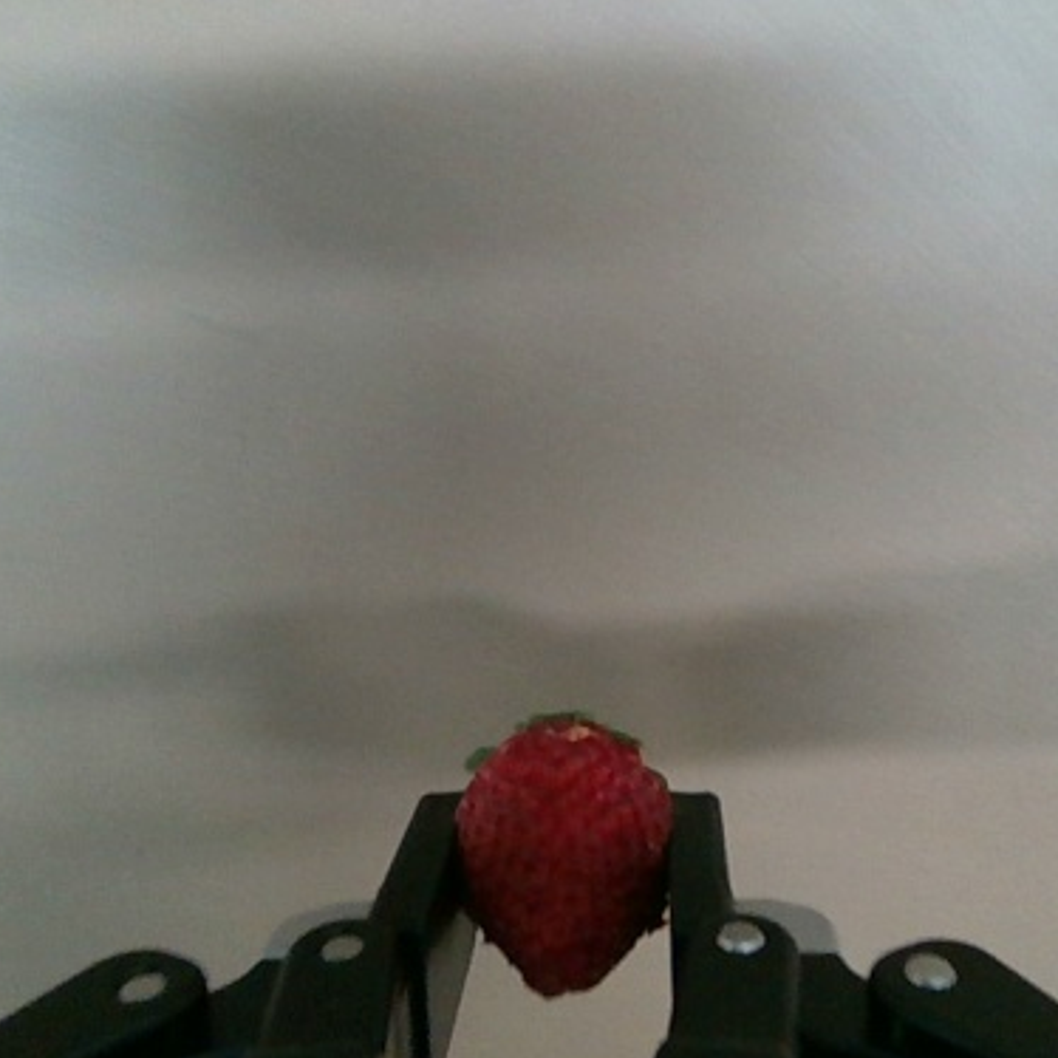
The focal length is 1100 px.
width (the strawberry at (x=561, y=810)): 2.7 centimeters
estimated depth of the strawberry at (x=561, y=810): 13.9 centimeters
